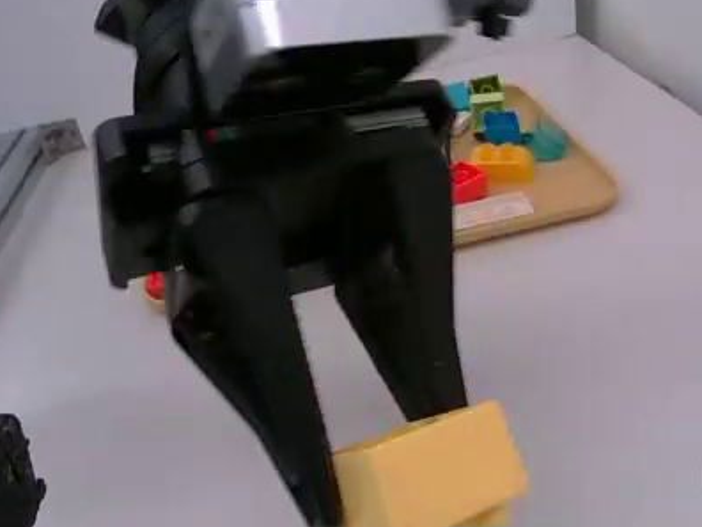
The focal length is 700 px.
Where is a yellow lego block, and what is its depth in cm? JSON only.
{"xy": [433, 474], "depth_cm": 13.9}
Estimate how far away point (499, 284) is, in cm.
48.2
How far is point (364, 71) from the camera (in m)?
0.144
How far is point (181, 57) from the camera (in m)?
0.186
